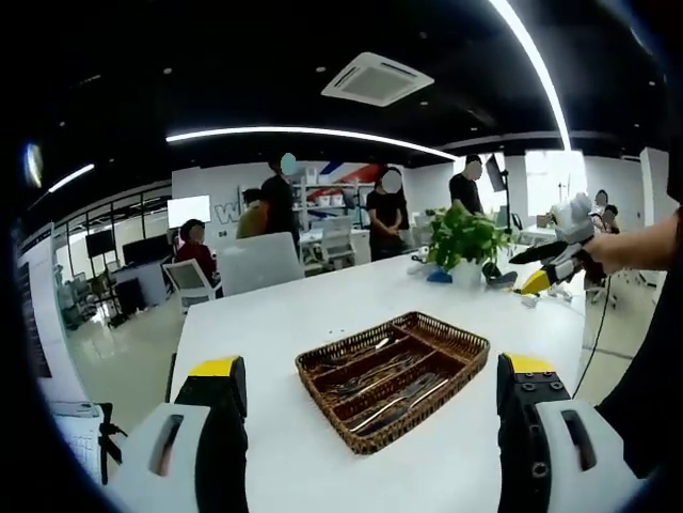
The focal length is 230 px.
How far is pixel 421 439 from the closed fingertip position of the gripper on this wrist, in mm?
282

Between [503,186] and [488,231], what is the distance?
1462mm

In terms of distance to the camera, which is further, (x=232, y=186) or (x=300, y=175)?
(x=300, y=175)

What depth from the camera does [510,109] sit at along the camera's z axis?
2.533 m

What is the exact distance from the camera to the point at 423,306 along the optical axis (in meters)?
0.752

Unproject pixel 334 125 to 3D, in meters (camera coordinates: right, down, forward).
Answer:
(-0.544, -2.538, 3.584)

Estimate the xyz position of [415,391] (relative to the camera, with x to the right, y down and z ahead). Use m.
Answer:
(0.098, 0.242, 0.371)

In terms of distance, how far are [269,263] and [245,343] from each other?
0.628 meters

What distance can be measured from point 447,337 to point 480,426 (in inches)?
10.48

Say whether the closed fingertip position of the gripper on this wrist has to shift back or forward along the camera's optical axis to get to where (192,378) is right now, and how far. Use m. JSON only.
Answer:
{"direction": "back", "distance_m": 0.054}

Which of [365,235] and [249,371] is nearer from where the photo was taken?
[249,371]

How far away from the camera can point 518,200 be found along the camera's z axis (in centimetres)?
426.0

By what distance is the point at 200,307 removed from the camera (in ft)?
2.718

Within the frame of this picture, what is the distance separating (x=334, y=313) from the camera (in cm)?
74.7

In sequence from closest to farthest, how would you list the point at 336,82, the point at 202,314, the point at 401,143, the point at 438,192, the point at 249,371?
the point at 249,371 < the point at 202,314 < the point at 336,82 < the point at 401,143 < the point at 438,192

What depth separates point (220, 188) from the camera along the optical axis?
4.236m

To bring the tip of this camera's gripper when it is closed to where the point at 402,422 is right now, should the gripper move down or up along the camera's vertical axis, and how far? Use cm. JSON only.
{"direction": "down", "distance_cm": 18.6}

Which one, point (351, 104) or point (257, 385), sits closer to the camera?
point (257, 385)

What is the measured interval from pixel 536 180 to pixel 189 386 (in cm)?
575.9

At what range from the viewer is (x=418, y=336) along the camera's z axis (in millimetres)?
565

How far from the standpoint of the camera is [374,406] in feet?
1.135

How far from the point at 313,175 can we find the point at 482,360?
5537 millimetres

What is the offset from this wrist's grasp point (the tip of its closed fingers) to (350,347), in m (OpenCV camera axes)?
(-0.029, 0.150, 0.388)

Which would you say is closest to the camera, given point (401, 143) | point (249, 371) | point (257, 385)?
point (257, 385)

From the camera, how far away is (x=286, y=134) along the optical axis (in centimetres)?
389.4

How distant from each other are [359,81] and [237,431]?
8.685 ft

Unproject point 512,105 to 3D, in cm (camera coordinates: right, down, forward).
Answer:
(241.1, -256.2, 237.3)
